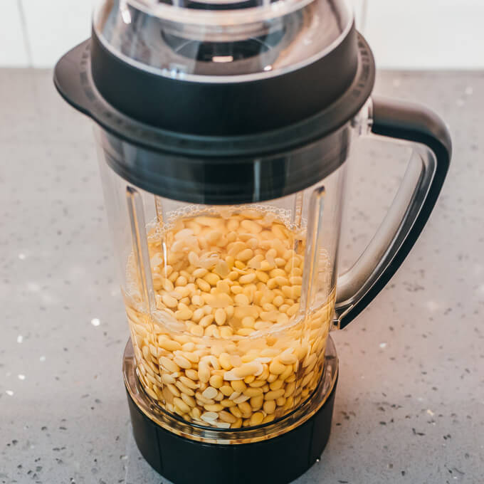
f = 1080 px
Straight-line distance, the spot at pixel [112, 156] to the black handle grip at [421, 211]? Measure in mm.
Roughly 169 millimeters in a straight line.
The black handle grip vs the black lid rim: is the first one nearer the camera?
no
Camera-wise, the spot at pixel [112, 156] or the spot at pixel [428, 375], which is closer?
The spot at pixel [112, 156] is nearer the lens.
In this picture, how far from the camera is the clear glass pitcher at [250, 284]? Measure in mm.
Roughly 591 millimeters.
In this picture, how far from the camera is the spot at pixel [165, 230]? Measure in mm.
Somewhere near 617 millimeters.
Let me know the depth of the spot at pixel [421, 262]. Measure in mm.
784 millimeters or so.
